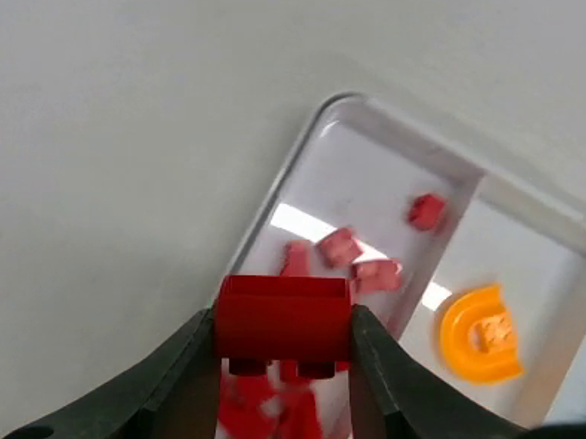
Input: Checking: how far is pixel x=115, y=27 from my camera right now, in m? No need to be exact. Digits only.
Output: 0.31
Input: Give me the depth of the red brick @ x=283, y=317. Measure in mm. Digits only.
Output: 133
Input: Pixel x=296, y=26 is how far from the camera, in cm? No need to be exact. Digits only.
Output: 31
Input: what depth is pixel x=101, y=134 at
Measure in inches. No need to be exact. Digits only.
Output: 12
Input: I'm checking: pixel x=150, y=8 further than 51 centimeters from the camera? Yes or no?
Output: No.
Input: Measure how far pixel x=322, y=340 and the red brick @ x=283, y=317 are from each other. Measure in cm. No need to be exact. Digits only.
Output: 1
